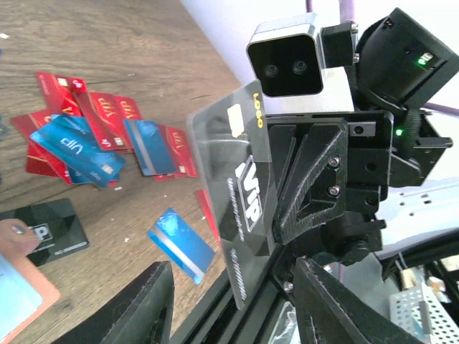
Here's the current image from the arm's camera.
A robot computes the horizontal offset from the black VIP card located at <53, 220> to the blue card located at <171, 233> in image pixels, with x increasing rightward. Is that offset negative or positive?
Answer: Positive.
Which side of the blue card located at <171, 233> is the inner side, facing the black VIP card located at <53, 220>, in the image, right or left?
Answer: Left.
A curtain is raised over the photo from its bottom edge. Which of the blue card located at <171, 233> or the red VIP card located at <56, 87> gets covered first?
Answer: The blue card.
